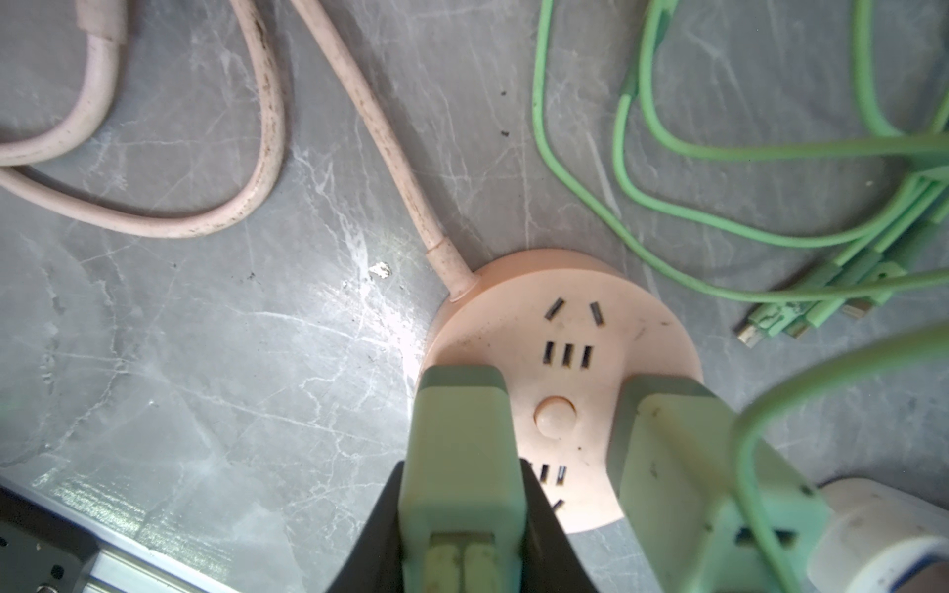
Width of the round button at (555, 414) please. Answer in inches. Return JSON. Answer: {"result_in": 0.5}
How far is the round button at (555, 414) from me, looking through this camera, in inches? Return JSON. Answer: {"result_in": 4.2}
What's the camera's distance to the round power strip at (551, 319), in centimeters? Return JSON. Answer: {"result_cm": 10.1}
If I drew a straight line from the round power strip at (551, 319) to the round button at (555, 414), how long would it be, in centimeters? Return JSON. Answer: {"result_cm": 2.9}
